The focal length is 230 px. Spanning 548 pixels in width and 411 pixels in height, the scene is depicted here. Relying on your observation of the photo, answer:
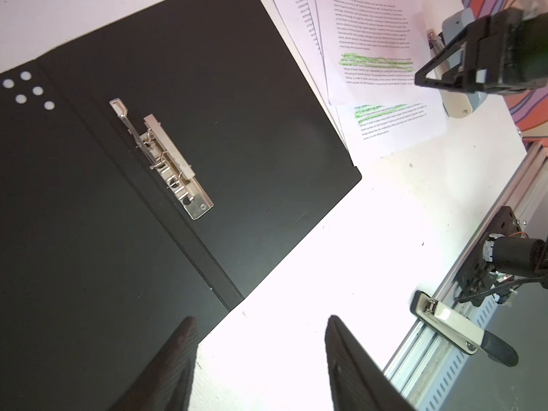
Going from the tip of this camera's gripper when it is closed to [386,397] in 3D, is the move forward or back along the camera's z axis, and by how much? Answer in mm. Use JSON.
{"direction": "back", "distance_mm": 33}

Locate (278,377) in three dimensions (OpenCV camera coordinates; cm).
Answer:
(0.5, 19.9, 29.0)

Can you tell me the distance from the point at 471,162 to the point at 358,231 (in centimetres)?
29.5

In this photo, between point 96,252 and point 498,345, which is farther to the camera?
point 498,345

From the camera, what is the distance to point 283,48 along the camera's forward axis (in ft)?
1.017

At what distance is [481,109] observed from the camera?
48.3 cm

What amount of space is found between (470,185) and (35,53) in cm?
65.4

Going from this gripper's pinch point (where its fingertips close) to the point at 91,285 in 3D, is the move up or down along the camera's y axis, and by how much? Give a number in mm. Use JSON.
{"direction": "down", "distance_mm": 23}

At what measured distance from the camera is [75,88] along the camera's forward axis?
0.213 metres

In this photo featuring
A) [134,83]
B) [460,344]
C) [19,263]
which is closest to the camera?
[19,263]

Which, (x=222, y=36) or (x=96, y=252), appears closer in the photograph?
(x=96, y=252)

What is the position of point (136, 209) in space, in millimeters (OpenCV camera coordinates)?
(-144, 3, 231)

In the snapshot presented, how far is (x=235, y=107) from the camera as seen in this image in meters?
0.280

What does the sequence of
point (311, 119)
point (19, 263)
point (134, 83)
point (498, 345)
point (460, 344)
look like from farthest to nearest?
point (460, 344) > point (498, 345) > point (311, 119) > point (134, 83) > point (19, 263)

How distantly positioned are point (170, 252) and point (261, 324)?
137 millimetres

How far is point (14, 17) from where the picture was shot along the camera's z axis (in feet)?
0.641

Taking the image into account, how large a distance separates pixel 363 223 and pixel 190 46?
0.317 meters

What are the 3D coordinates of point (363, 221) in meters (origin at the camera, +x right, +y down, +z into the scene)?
(0.132, 0.022, 0.353)

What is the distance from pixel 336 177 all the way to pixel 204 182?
0.186 metres

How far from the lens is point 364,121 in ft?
1.188

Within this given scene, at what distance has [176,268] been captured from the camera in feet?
0.803

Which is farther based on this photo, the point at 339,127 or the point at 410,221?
the point at 410,221

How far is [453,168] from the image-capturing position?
0.442 m

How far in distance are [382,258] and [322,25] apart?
336 millimetres

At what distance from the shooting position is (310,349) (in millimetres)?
309

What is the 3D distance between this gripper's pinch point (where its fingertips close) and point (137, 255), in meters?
0.191

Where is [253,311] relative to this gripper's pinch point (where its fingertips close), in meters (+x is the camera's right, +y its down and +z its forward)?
(-0.018, 0.070, 0.185)
